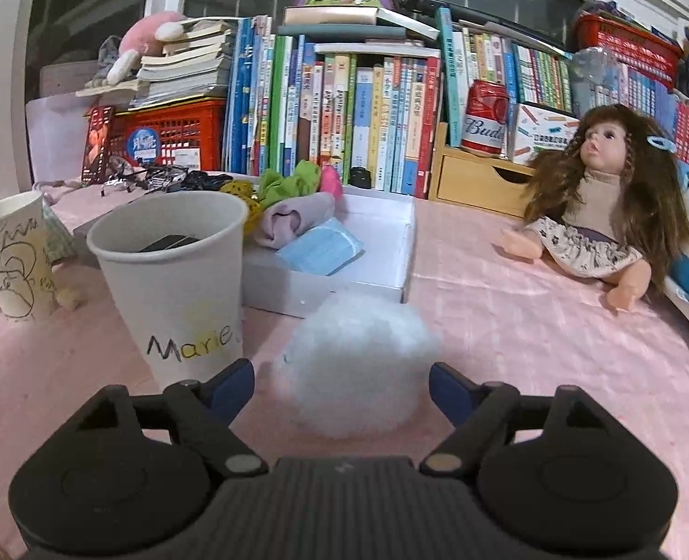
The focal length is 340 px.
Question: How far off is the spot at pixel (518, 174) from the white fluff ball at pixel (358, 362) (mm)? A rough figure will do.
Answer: 459

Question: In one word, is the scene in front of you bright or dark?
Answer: Bright

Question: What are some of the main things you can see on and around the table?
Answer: Books, paper cups, doll, fluffy ball, box, can

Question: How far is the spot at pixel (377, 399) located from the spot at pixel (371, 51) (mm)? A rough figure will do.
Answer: 514

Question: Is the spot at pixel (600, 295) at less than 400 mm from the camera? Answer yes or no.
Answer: Yes

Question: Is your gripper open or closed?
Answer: Open

